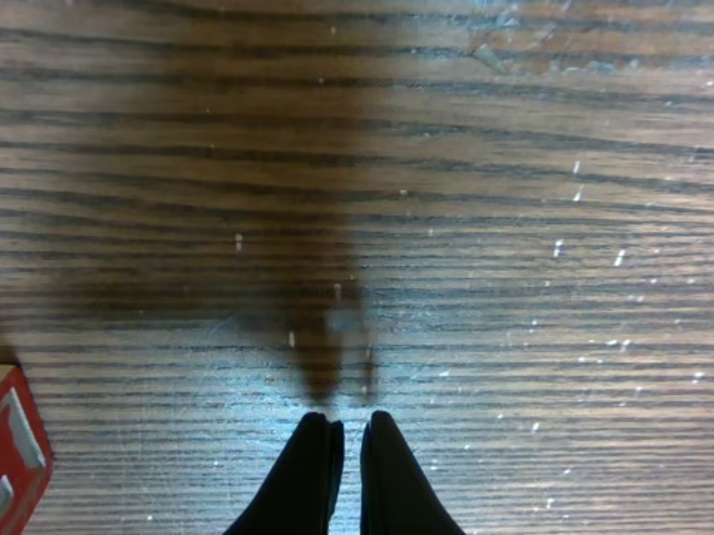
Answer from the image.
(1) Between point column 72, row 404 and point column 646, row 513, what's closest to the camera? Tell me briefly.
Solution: Point column 72, row 404, it seems.
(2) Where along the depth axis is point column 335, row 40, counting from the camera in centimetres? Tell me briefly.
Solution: Maybe 7.4 centimetres.
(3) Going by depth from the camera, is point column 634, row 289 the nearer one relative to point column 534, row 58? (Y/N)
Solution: N
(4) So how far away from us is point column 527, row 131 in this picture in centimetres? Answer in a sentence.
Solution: I'd estimate 8.3 centimetres.
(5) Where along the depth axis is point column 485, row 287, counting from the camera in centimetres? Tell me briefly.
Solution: Somewhere near 9.5 centimetres.
